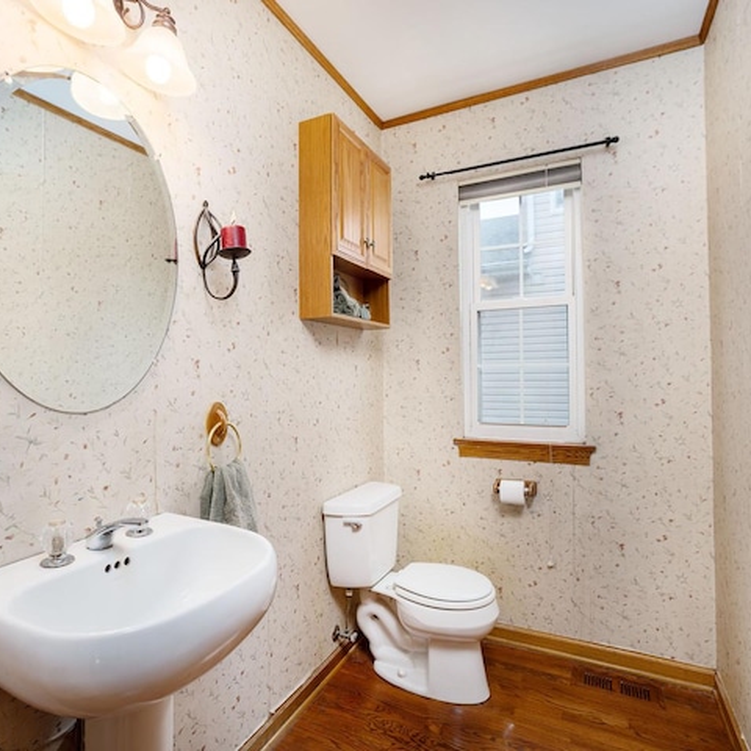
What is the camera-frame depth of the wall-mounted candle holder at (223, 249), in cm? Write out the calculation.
Edges: (207, 201), (208, 296)
Physical size across the line of sight ≈ 28.5 cm
Size in pixels = √((208 − 207)² + (296 − 201)²) = 95 px
Focal length ≈ 470 px
Depth = focal length × physical size ÷ size in pixels = 470 × 28.5 ÷ 95 = 141.0 cm
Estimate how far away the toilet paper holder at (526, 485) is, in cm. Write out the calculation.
Edges: (492, 488), (537, 490)
Physical size across the line of sight ≈ 21.2 cm
Size in pixels = √((537 − 492)² + (490 − 488)²) = 45 px
Depth = focal length × physical size ÷ size in pixels = 470 × 21.2 ÷ 45 = 221.4 cm
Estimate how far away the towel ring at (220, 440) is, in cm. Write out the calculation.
Edges: (223, 418), (223, 468)
Physical size across the line of sight ≈ 15.5 cm
Size in pixels = 468 − 418 = 50 px
Depth = focal length × physical size ÷ size in pixels = 470 × 15.5 ÷ 50 = 145.7 cm
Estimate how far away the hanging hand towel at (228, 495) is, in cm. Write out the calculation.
Edges: (235, 458), (235, 526)
Physical size across the line of sight ≈ 20.2 cm
Size in pixels = 526 − 458 = 68 px
Depth = focal length × physical size ÷ size in pixels = 470 × 20.2 ÷ 68 = 139.6 cm
